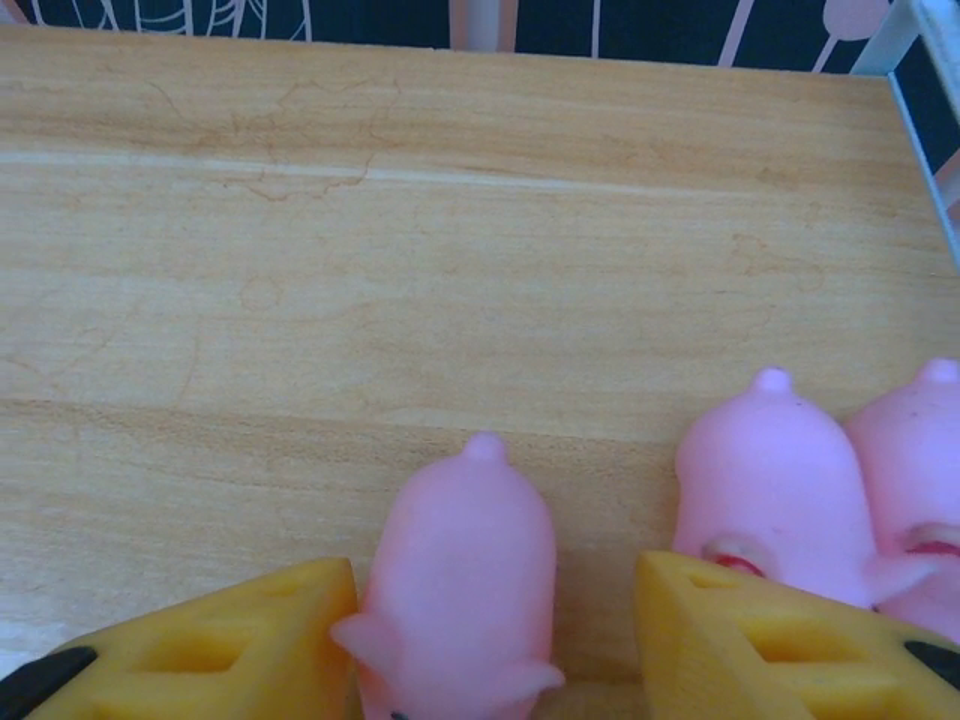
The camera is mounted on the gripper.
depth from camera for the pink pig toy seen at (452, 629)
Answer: 80 millimeters
